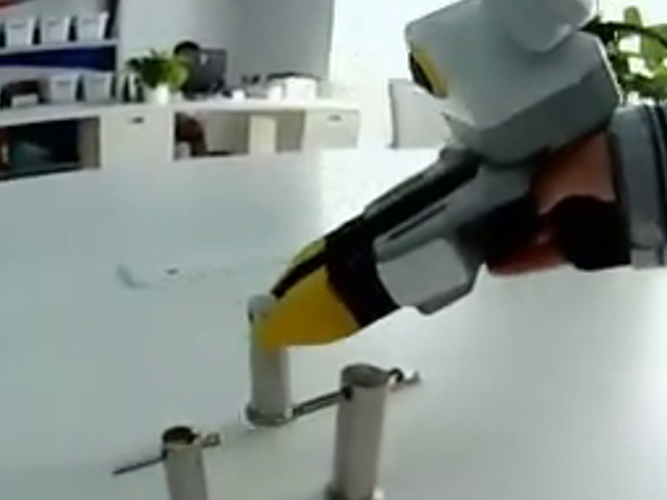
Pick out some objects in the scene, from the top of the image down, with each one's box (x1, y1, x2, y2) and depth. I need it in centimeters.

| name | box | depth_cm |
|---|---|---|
| green potted plant | [128, 50, 188, 102] | 295.6 |
| computer monitor | [183, 50, 228, 97] | 348.8 |
| white storage bin | [81, 73, 115, 102] | 439.9 |
| white cabinet | [81, 105, 173, 168] | 257.8 |
| metal cylinder | [246, 293, 293, 427] | 28.0 |

